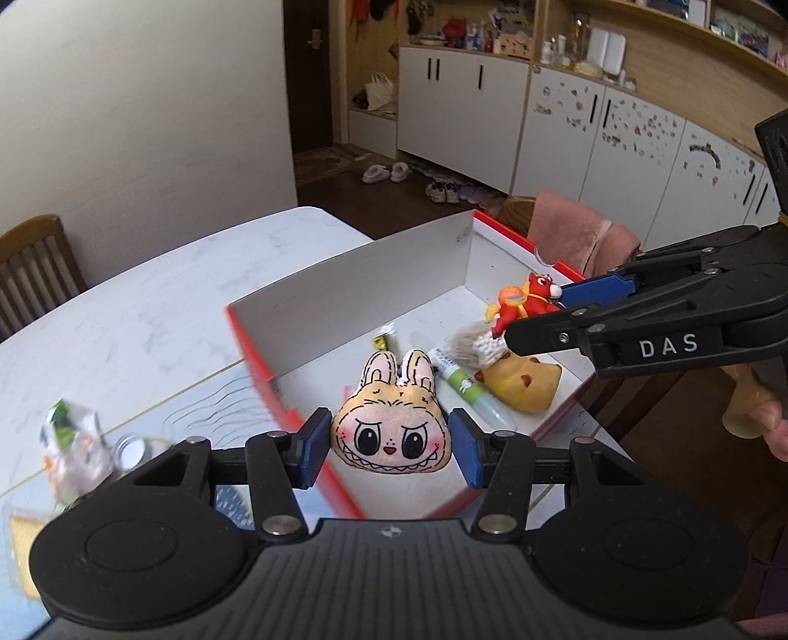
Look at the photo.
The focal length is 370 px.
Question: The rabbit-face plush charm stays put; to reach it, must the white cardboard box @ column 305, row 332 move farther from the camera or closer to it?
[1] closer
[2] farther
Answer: 1

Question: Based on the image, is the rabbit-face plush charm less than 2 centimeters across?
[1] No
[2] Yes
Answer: 1

